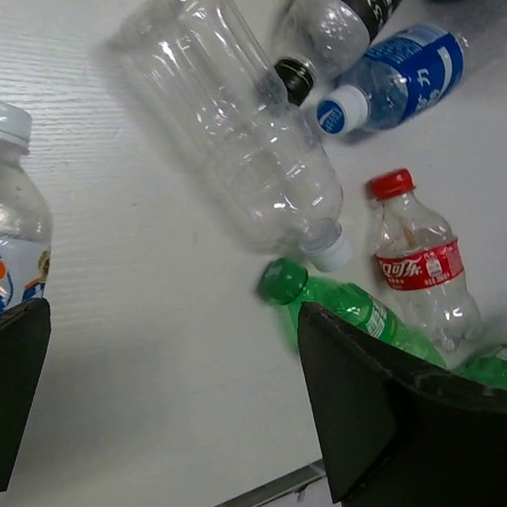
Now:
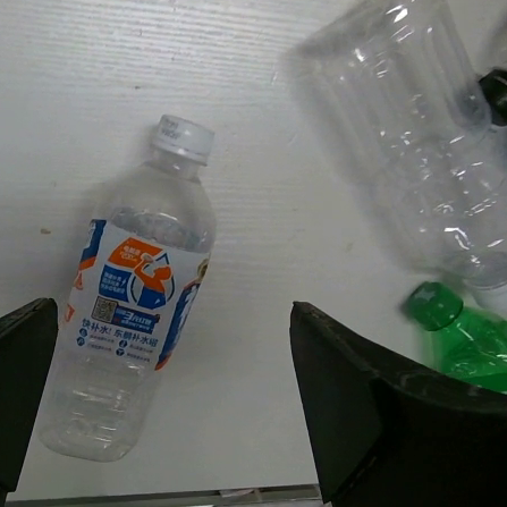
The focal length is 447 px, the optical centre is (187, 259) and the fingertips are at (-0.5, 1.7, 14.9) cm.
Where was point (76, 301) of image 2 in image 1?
out of view
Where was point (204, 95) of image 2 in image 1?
[16, 92]
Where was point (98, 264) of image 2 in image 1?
out of view
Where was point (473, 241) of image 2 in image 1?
[298, 205]
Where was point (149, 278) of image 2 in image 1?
out of view
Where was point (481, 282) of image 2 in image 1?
[315, 246]
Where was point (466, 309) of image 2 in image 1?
[311, 278]
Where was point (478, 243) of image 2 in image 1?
[302, 206]
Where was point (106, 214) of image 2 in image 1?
out of view
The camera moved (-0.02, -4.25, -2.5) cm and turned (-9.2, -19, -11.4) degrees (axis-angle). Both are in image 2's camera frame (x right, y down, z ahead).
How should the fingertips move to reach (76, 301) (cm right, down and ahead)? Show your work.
In image 1: out of view, so can't triangulate
Depth ~ 22.8 cm
Right of the camera = (x - centre x) * depth / focal length = (76 - 187) * 22.8 / 447 = -5.7 cm
Down from the camera = (y - centre y) * depth / focal length = (301 - 259) * 22.8 / 447 = 2.1 cm
From the fingertips = (right, down, depth) - fingertips = (-5.7, 2.1, 22.8) - (-0.5, 1.7, 14.9) = (-5.2, 0.4, 7.9) cm
Between the fingers? no
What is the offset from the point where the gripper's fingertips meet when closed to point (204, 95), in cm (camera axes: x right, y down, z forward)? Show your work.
In image 1: (16, 92)
Lens distortion: small
Corrected for the turn = (16, 92) rotated by (9.2, 19, 11.4) degrees = (208, -1)
Disparity in y = -1 - 95 = -96 px
Pixels from centre = -1 - 259 = -260 px
Depth = (focal length * move down - pixels from centre * move ahead) / disparity = (447 * (-4.25) - (-260) * (-2.5)) / (-96) = (-1899.75 - 650) / (-96) = -2549.75 / (-96) = 26.6 cm
Right of the camera = (x - centre x) * depth / focal length = (204 - 187) * 26.6 / 447 = 1.0 cm
Down from the camera = (y - centre y) * depth / focal length = (95 - 259) * 26.6 / 447 = -9.8 cm
From the fingertips = (right, down, depth) - fingertips = (1.0, -9.8, 26.6) - (-0.5, 1.7, 14.9) = (1.5, -11.5, 11.7) cm
Between the fingers? no
